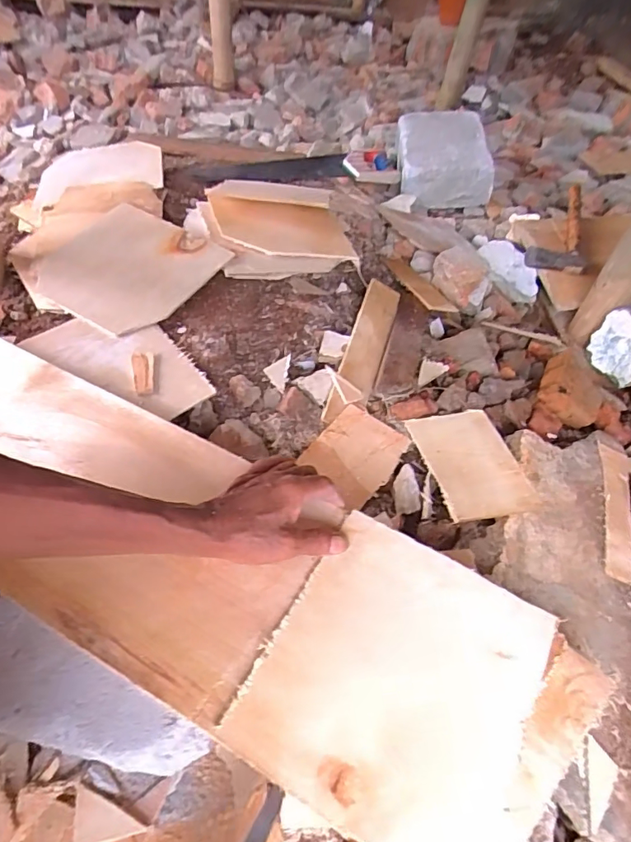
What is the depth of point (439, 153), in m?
1.141
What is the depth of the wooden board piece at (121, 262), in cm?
74.6
